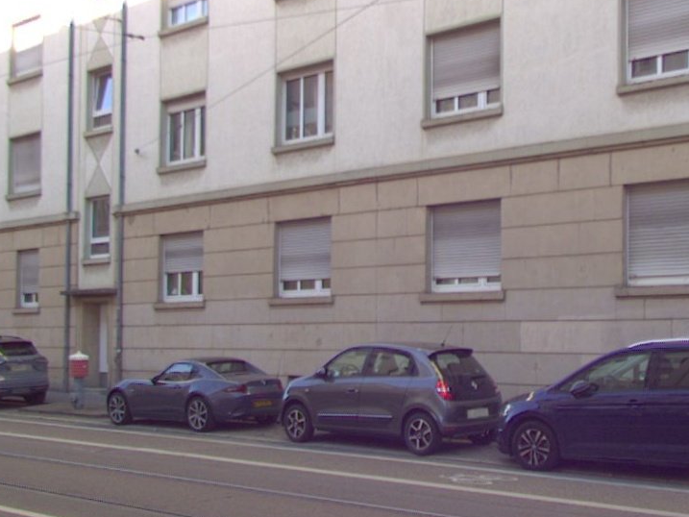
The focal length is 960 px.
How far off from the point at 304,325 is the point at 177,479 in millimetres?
9694

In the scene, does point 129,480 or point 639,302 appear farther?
point 639,302

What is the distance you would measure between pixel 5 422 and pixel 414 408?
1017 cm

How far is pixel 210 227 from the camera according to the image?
73.7 feet

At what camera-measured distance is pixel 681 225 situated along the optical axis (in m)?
14.9

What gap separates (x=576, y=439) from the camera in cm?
1132

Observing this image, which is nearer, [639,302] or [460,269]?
[639,302]

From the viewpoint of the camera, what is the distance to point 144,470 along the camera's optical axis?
36.9 ft

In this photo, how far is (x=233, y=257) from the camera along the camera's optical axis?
21.9 m

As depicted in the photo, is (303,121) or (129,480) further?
(303,121)

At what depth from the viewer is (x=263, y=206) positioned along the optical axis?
2131 cm

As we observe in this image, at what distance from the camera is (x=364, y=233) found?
19262 millimetres

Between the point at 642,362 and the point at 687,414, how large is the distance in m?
2.10

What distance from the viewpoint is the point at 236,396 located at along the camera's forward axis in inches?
644

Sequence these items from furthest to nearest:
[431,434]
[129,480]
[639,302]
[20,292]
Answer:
[20,292] > [639,302] > [431,434] > [129,480]

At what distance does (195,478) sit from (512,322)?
25.4 feet

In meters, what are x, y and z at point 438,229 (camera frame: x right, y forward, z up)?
(1.82, 18.20, 0.54)

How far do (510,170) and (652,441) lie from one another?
7.29 metres

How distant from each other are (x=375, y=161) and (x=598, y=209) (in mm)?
5115

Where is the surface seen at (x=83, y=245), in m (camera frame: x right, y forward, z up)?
(-6.87, 26.13, 0.30)

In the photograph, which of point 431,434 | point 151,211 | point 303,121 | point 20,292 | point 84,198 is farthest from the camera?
point 20,292

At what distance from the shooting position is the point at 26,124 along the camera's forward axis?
2844cm

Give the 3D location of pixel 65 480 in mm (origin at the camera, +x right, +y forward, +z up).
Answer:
(-2944, 10358, -2299)
